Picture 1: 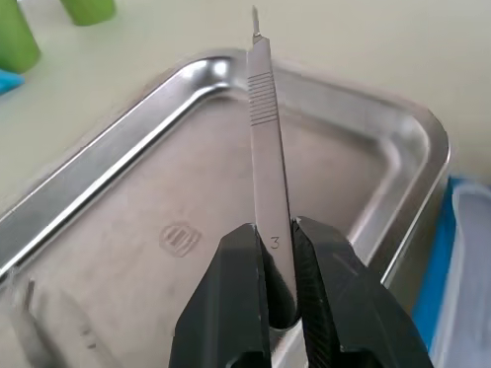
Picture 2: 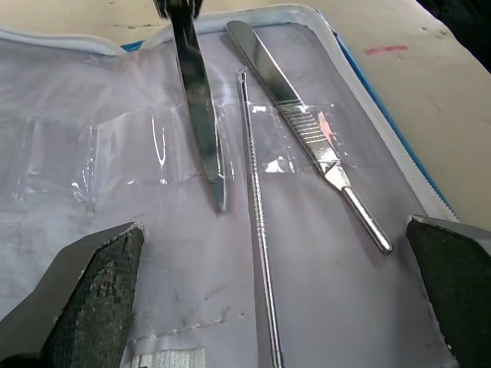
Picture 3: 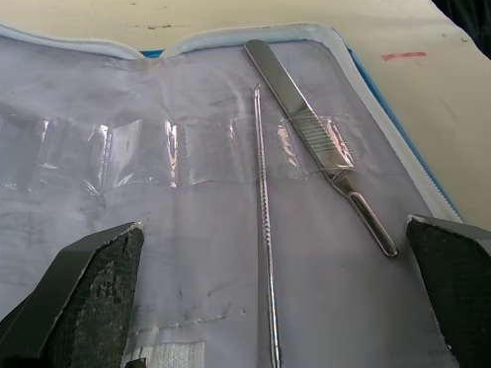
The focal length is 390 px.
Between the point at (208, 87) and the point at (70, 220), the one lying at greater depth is the point at (208, 87).
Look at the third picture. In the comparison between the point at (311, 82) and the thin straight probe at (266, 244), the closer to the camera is the thin straight probe at (266, 244).
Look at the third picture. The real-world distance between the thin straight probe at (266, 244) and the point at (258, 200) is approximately 0.015 m.
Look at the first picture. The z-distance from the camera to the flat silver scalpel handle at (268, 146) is 0.116 m.
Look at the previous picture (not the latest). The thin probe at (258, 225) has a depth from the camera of 0.104 m.
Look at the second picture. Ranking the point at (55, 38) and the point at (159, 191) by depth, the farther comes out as the point at (55, 38).
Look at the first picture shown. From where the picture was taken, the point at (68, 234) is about 0.246 m away.
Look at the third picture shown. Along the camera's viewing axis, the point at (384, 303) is 0.090 m out.
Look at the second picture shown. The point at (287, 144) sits 0.124 m from the camera.
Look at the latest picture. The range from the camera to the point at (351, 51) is 0.173 m.
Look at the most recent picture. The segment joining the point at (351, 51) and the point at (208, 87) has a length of 0.068 m.
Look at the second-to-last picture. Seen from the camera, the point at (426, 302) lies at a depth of 0.090 m.
